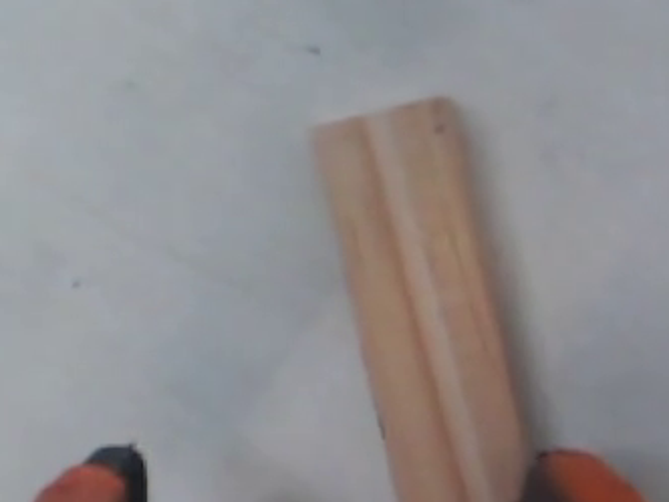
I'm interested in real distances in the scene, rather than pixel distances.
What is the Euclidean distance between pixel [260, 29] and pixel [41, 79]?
Roughly 3.1cm.
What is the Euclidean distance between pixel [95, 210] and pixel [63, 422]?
Roughly 3.1cm.
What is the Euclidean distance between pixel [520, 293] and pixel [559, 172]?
Roughly 1.6cm.
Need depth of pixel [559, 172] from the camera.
Roughly 12.6cm.
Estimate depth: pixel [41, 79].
Roughly 13.6cm.
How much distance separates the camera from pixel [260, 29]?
Roughly 13.0cm.
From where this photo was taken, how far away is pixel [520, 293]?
Roughly 12.9cm.
